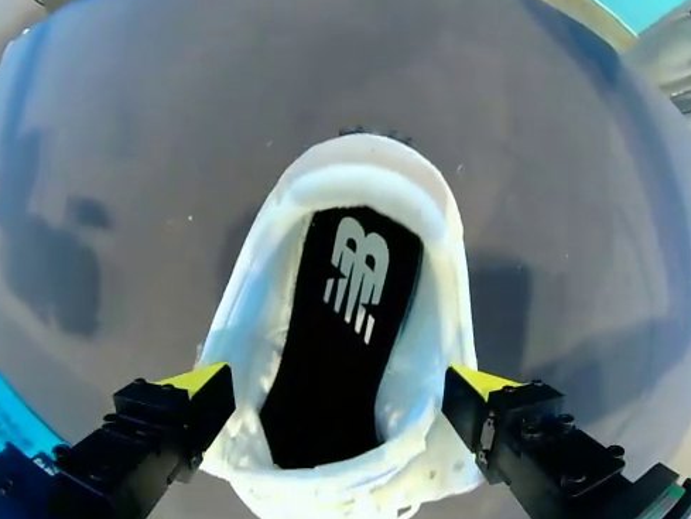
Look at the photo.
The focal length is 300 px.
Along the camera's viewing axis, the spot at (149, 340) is 0.196 meters out.
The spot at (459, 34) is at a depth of 0.180 meters.
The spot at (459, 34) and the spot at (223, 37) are 0.195 meters apart.
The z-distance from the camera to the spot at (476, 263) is 0.190 meters.
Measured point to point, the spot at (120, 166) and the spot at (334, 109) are 0.181 meters apart.
